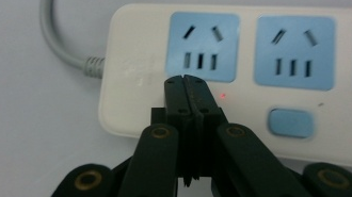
[request] From this photo, how wide is the blue switch located at <290, 123>?
[reply] About 12 mm.
[request] From this vantage point, how far off is the blue switch located at <290, 123>?
[reply] About 101 mm.
[request] Tell me how far it is between the blue switch located at <290, 123> and the small red light located at <223, 96>.
[reply] About 31 mm.
